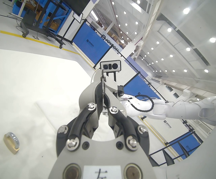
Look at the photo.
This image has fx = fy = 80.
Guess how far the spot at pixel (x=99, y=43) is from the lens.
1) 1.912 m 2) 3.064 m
2) 3.064 m
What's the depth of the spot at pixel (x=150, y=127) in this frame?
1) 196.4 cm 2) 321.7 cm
2) 321.7 cm
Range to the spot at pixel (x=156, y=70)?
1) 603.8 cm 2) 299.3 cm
1) 603.8 cm
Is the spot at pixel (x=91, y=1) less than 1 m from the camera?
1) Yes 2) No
2) No
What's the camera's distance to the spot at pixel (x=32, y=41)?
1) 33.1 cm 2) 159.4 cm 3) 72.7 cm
2) 159.4 cm
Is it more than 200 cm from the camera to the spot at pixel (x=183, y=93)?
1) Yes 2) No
1) Yes
